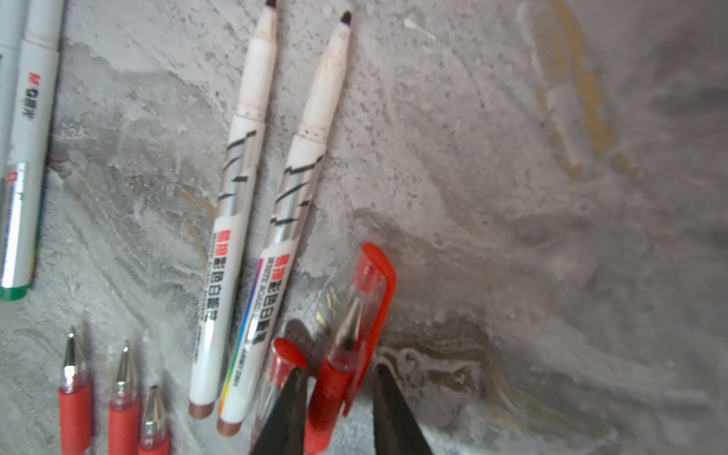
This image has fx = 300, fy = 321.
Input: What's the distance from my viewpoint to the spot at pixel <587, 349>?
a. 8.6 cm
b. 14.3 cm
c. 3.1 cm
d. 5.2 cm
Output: a.
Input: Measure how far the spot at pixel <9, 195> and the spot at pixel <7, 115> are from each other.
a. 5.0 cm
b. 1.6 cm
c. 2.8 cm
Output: c.
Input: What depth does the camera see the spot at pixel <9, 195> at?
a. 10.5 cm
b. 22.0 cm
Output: a.
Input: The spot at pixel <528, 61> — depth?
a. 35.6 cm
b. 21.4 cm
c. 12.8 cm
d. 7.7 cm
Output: d.
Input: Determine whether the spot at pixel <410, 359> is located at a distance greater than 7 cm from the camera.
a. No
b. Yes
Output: b.
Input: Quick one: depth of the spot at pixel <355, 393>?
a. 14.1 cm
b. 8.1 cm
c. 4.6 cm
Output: b.
